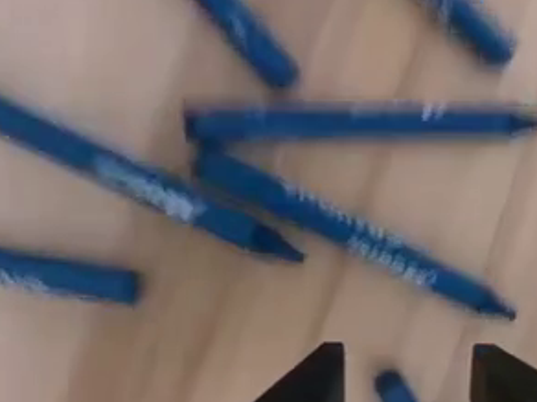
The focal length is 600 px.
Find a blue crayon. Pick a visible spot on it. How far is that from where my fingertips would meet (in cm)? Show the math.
Where the fingertips would meet: at (415, 365), depth ≈ 10.9 cm
Blue crayon: at (278, 197), depth ≈ 13.7 cm
Forward = object depth - fingertip depth = 13.7 - 10.9 = 2.8 cm
Right of the fingertips ≈ -2.9 cm
Down from the fingertips ≈ -3.4 cm
Total distance = √(forward² + right² + down²) = √(2.8² + (-2.9)² + (-3.4)²) = 5.3 cm
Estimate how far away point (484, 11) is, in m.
0.14
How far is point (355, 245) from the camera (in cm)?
14.3
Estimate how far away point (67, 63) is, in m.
0.13
